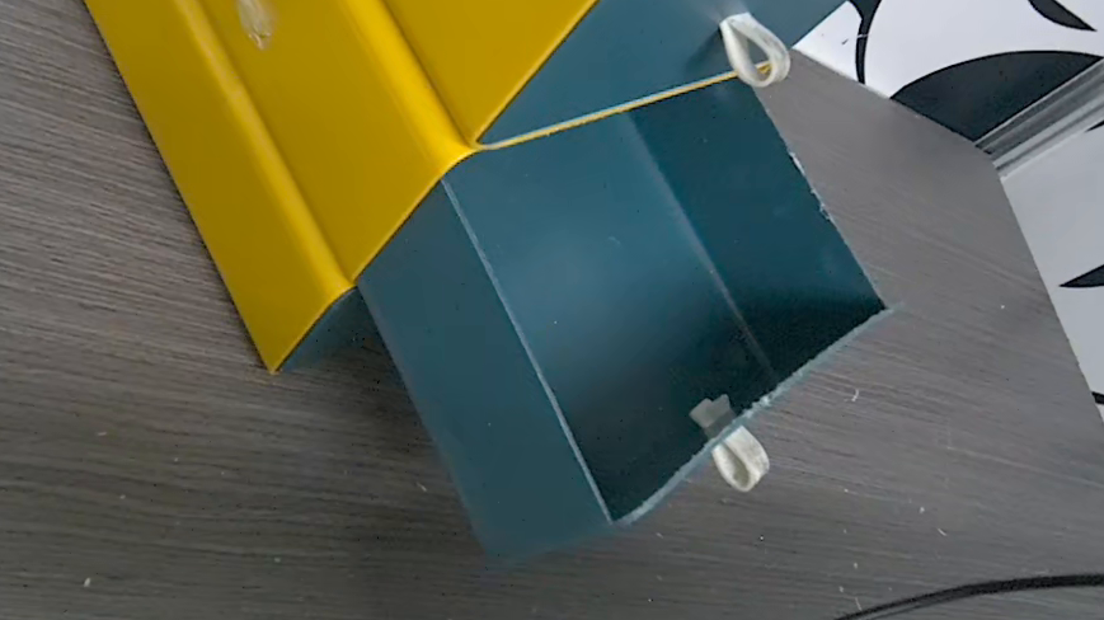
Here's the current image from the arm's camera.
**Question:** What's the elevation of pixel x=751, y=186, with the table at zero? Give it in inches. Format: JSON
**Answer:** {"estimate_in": 4.7}

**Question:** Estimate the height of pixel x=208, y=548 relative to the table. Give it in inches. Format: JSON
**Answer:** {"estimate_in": 0.0}

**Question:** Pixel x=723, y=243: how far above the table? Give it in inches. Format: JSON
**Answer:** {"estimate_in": 3.8}

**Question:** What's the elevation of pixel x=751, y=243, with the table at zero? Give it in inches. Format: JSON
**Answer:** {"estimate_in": 4.2}

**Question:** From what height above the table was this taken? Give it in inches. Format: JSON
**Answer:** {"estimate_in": 11.7}

